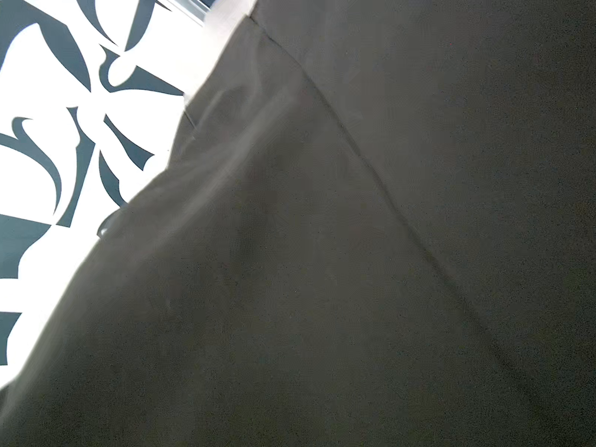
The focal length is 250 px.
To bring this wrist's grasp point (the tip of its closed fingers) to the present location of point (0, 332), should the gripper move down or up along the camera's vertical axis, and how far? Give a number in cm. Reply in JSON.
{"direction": "down", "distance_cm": 13.7}

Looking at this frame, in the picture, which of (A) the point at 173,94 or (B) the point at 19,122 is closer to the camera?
(B) the point at 19,122

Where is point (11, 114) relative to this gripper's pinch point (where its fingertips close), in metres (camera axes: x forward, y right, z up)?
(0.264, -0.467, 0.225)

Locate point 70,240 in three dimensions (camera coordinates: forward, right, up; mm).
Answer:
(435, -450, -31)

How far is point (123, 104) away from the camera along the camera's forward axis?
18.00 inches

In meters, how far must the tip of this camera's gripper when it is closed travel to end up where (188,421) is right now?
0.041

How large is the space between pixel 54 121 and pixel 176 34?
0.950 ft

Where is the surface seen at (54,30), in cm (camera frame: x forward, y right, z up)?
(37.6, -41.8, 31.3)

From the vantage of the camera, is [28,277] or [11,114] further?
[28,277]

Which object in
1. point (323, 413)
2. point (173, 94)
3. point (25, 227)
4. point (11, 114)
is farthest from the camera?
point (173, 94)

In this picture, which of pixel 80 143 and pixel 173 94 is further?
pixel 173 94

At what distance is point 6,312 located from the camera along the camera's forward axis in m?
0.385

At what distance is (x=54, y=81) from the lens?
385 mm

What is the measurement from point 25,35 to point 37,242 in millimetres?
332

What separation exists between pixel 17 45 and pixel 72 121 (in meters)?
0.122

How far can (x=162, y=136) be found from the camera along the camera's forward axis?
511 mm

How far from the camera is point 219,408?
0.212 ft

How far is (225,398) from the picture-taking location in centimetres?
6.8

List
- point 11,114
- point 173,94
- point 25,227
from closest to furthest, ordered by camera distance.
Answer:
point 11,114 < point 25,227 < point 173,94

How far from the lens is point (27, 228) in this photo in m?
0.391

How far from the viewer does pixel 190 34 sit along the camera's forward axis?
51.6cm

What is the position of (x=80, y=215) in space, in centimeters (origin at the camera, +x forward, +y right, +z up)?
(43.9, -43.2, 1.6)

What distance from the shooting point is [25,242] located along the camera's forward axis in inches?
15.40

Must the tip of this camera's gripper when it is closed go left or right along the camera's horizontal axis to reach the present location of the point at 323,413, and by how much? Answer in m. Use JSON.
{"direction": "right", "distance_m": 0.023}

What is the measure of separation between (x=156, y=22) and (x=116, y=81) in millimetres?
139

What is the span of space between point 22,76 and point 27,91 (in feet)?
0.068

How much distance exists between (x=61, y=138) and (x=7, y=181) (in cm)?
11.2
